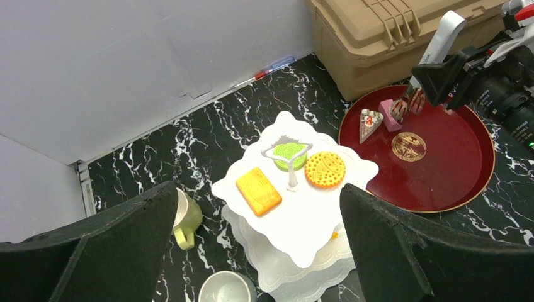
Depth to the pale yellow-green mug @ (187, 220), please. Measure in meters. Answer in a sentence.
By my estimate, the pale yellow-green mug @ (187, 220) is 0.508 meters from the camera.
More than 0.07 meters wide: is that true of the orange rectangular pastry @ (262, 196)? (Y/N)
N
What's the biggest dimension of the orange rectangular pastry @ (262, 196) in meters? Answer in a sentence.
The span of the orange rectangular pastry @ (262, 196) along its longest direction is 0.054 meters.
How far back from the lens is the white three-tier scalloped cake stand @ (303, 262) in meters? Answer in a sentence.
The depth at the white three-tier scalloped cake stand @ (303, 262) is 0.281 meters.
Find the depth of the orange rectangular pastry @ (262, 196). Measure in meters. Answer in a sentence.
By my estimate, the orange rectangular pastry @ (262, 196) is 0.322 meters from the camera.
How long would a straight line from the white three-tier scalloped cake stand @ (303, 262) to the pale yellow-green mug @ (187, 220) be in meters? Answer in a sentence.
The vector from the white three-tier scalloped cake stand @ (303, 262) to the pale yellow-green mug @ (187, 220) has a length of 0.290 meters.
